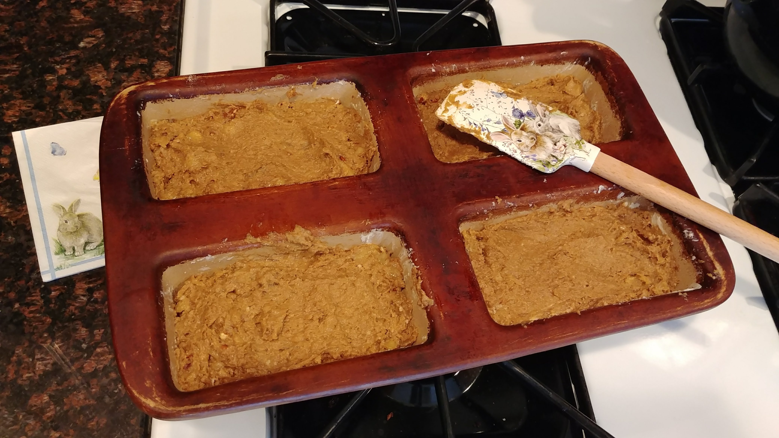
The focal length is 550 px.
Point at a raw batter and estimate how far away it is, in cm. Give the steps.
Location: (290, 311)
Opposite edges: (176, 334), (419, 290)
Size in the image = sqrt((419 - 176)^2 + (334 - 290)^2) = 247 px
True size: about 14.8 cm
Distance from the camera = focal length * true size / size in the image = 550 * 14.8 / 247 = 33.0 cm
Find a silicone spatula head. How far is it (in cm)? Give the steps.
Location: (518, 125)
Opposite edges: (446, 97), (594, 158)
Size in the image = sqrt((594 - 446)^2 + (158 - 97)^2) = 160 px
True size: about 11.1 cm
Distance from the camera = focal length * true size / size in the image = 550 * 11.1 / 160 = 38.2 cm
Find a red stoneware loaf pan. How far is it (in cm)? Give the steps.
Location: (380, 205)
Opposite edges: (109, 256), (684, 177)
Size in the image = sqrt((684 - 109)^2 + (256 - 177)^2) = 580 px
True size: about 36.3 cm
Distance from the camera = focal length * true size / size in the image = 550 * 36.3 / 580 = 34.4 cm
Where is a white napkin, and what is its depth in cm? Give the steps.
Location: (63, 195)
Opposite edges: (57, 125), (71, 274)
Size in the image = sqrt((71 - 57)^2 + (274 - 125)^2) = 150 px
True size: about 10.5 cm
Distance from the camera = focal length * true size / size in the image = 550 * 10.5 / 150 = 38.5 cm
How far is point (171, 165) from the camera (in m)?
0.36
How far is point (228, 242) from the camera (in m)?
0.33
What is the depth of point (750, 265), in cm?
41.4
